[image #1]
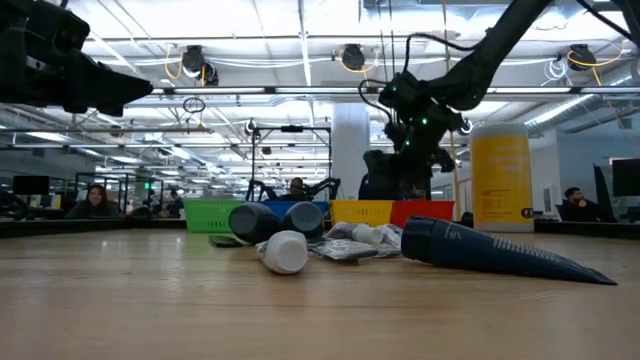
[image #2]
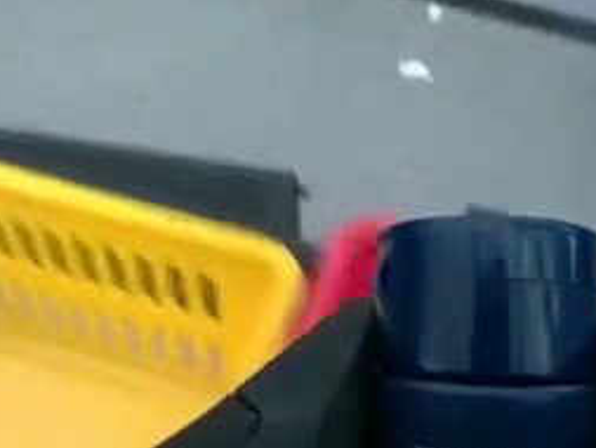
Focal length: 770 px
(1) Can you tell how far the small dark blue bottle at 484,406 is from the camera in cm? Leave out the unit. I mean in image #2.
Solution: 8.2
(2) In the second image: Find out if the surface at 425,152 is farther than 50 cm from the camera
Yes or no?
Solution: yes
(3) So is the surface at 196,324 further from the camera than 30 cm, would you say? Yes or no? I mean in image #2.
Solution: no
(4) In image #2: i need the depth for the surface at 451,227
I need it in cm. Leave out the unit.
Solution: 8.9
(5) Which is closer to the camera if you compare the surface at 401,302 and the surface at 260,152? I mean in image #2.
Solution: surface at 401,302
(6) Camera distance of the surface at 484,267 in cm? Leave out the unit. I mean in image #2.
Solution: 8.6
